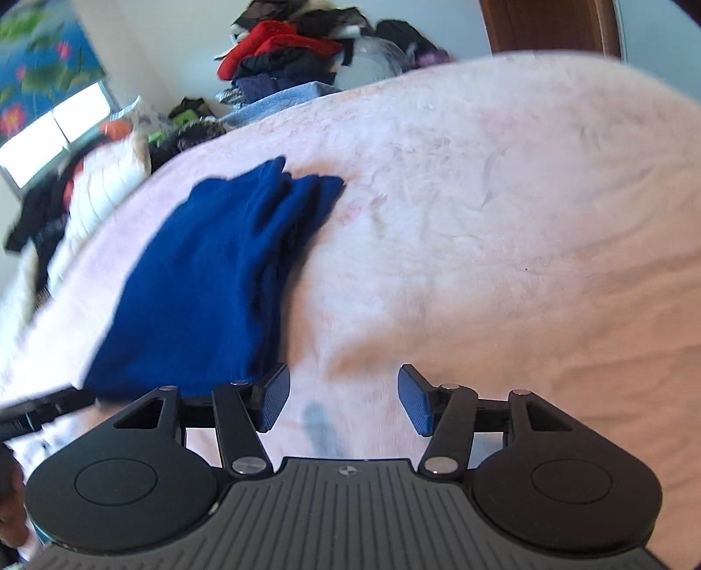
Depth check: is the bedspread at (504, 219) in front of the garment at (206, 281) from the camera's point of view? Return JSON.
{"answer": true}
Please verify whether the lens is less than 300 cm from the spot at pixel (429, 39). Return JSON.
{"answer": true}
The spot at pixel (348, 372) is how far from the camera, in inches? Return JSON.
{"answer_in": 6.9}
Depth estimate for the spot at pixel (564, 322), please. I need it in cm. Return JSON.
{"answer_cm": 14.1}
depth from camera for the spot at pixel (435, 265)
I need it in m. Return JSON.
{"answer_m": 0.201}
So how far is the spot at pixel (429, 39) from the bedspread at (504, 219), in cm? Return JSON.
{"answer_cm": 223.2}
